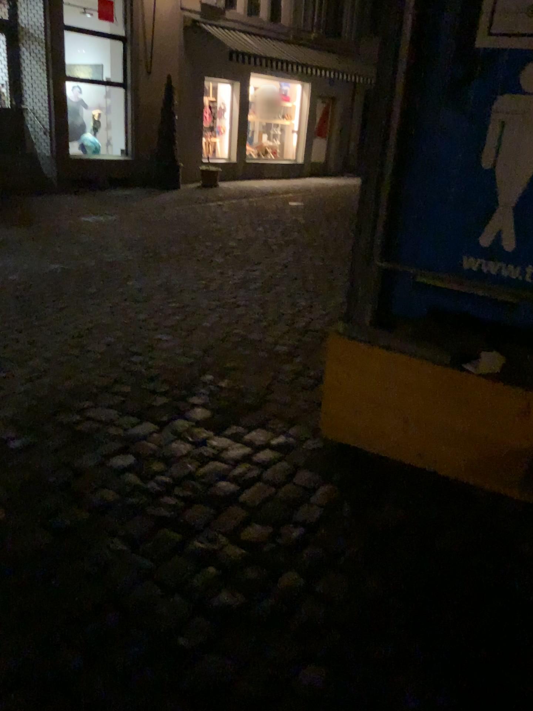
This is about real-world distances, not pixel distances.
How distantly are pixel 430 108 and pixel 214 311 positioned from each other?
265cm

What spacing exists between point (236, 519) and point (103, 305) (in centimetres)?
296

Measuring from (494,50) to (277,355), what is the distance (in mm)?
2135

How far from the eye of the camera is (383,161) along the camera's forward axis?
2275 millimetres

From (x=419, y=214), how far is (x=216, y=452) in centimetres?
133

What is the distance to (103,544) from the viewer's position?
2055mm

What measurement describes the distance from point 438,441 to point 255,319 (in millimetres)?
2277

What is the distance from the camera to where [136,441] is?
272cm

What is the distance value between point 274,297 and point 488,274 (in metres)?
2.83

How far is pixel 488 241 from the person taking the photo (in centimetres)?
219

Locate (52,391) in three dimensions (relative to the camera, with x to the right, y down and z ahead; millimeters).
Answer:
(-1173, 242, 3242)

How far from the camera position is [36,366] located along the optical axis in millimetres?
3588

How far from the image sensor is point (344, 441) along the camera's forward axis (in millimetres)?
2619

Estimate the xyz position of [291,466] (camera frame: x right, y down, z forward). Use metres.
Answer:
(0.11, 0.51, 2.52)

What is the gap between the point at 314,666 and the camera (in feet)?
5.16

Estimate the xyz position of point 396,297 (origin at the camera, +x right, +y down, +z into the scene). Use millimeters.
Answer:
(552, -212, 2465)

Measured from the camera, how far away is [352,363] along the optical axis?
97.6 inches

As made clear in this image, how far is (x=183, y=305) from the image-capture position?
4.73 meters
